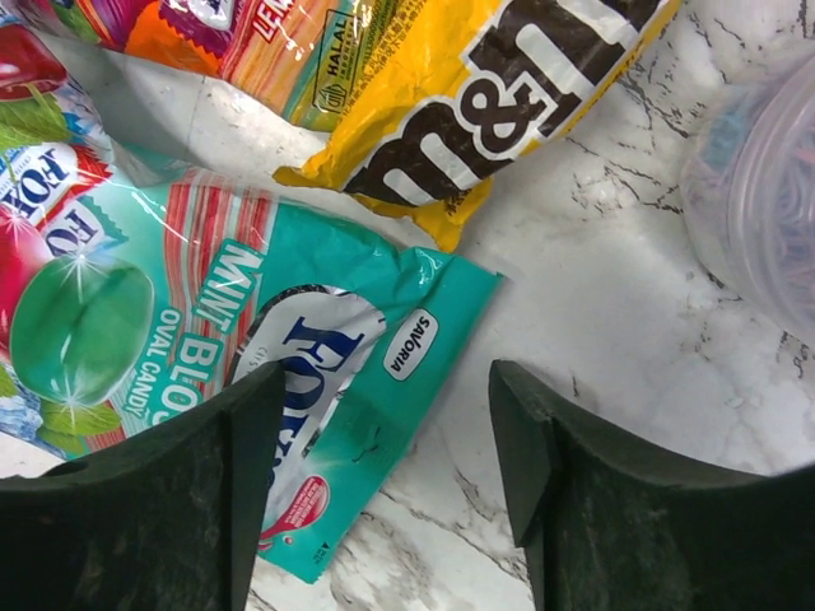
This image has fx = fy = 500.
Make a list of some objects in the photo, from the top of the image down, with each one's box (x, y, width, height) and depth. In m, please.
- yellow M&M's bag: [275, 0, 405, 251]; 0.100 m
- orange candy bag: [3, 0, 394, 131]; 0.114 m
- teal candy bag: [0, 15, 498, 567]; 0.126 m
- clear plastic jar: [680, 53, 135, 292]; 0.081 m

